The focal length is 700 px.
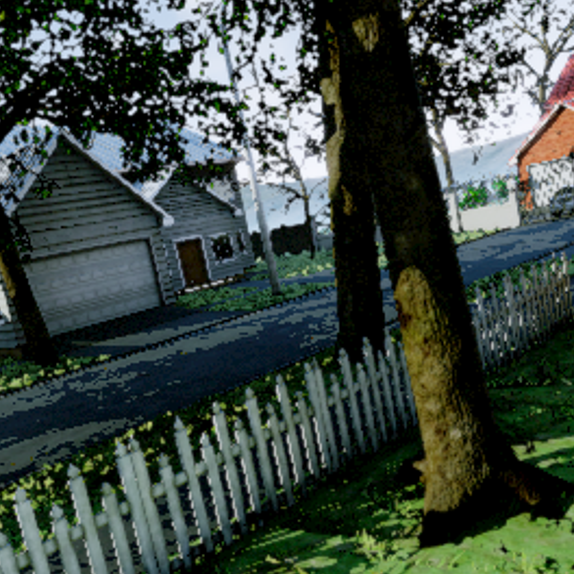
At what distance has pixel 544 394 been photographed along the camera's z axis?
7.28 m

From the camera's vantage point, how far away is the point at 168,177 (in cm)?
3127

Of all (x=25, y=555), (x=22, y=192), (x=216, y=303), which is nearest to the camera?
(x=25, y=555)

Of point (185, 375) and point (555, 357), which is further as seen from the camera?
point (185, 375)

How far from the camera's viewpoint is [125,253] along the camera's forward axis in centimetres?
2387

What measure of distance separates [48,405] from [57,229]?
32.7 ft

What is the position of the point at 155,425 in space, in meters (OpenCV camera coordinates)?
(-1.91, 2.03, 10.04)

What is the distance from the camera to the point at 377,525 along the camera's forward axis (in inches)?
200

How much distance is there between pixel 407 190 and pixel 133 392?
31.2 feet

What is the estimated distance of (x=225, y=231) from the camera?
33.7 m

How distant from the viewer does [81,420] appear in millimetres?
11485

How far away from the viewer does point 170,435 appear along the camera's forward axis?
910 centimetres

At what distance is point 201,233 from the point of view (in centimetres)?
3265

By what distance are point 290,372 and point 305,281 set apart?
1573cm

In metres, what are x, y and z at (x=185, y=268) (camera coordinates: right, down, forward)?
(-4.61, -0.76, 31.98)

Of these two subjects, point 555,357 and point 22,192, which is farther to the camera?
point 22,192

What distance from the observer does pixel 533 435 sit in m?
6.13

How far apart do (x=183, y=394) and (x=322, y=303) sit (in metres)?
8.95

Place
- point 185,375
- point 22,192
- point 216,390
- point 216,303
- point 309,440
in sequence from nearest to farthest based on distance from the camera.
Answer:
1. point 309,440
2. point 216,390
3. point 185,375
4. point 22,192
5. point 216,303

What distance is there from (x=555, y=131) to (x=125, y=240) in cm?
2729

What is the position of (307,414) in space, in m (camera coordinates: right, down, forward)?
(0.19, 1.15, 6.13)

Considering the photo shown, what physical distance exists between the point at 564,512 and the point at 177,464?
4.51 m
